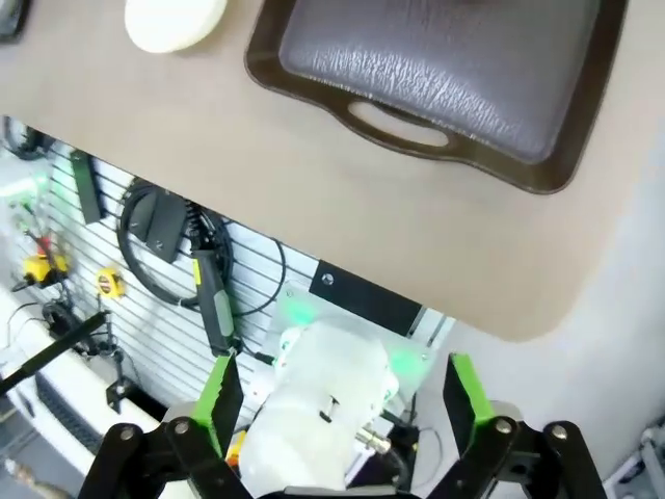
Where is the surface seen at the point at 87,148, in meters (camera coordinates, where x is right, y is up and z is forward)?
(-0.322, 0.141, 0.398)

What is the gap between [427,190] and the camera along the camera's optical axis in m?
0.308

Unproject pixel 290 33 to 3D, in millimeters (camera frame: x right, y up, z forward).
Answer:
(-42, 198, 293)

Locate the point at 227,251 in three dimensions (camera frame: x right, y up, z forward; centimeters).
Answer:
(-16.6, 1.0, 55.0)

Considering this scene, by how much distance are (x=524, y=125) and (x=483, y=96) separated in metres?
0.040

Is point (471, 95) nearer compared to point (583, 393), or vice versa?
point (471, 95)

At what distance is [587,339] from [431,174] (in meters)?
1.340

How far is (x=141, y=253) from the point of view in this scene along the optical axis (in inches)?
23.86

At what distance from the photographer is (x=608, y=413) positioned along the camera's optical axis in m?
1.274

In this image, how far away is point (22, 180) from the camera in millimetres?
599

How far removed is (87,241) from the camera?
25.57 inches

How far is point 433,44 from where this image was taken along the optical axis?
0.265 m

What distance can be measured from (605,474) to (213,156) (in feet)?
7.181

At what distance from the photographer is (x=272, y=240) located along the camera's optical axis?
1.753 ft

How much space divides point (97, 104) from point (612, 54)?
0.538 meters

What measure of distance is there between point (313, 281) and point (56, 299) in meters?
0.626

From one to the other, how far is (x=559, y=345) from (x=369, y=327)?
1138 mm

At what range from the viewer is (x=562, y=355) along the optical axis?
4.172 ft

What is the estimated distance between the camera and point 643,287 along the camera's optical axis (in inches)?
43.12

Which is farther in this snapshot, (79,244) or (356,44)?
(79,244)

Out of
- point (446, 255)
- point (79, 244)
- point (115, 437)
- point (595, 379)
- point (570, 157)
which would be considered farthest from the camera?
point (595, 379)

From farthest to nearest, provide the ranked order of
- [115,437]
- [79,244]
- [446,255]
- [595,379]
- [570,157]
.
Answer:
[595,379] → [79,244] → [446,255] → [570,157] → [115,437]
